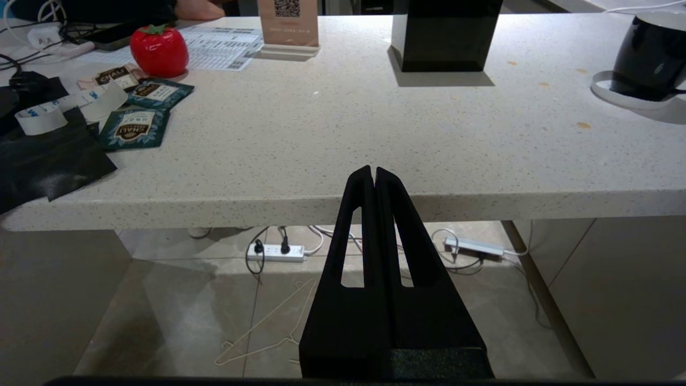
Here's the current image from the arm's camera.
1. am i right that the surface at x=19, y=266 is further from camera than the surface at x=603, y=105
(yes/no)
Yes
2. Would you say the surface at x=478, y=297 or the surface at x=413, y=44 is farther from the camera?
The surface at x=478, y=297
3. Straight-line distance, the surface at x=478, y=297 to the surface at x=19, y=266?
Around 137.8 cm
4. Determine whether the surface at x=461, y=132 or the surface at x=271, y=259 is closer to the camera.
The surface at x=461, y=132
5. What's the camera's distance to the surface at x=60, y=156?
Around 38.8 cm
6. how far the surface at x=60, y=156 from the surface at x=413, y=44
Around 49.4 cm
7. distance the surface at x=461, y=132 and the surface at x=271, y=259
Around 106.8 cm
